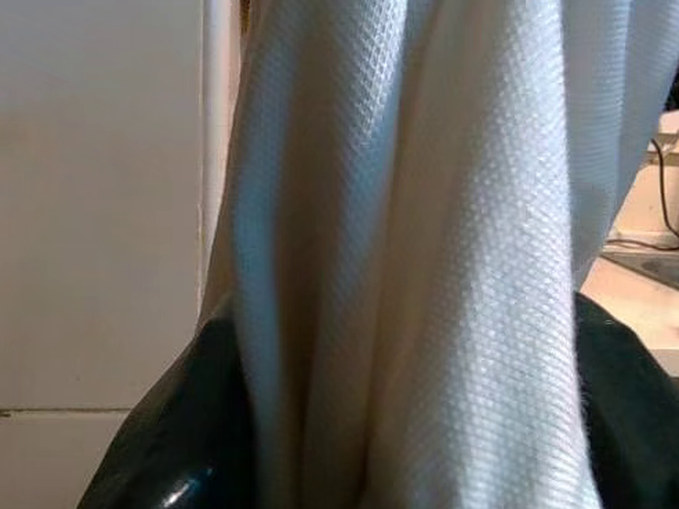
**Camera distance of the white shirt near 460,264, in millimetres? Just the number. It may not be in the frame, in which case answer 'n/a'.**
55

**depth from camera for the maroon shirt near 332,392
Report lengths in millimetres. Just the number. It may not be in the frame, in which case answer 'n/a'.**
n/a

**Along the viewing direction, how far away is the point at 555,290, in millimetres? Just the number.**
56

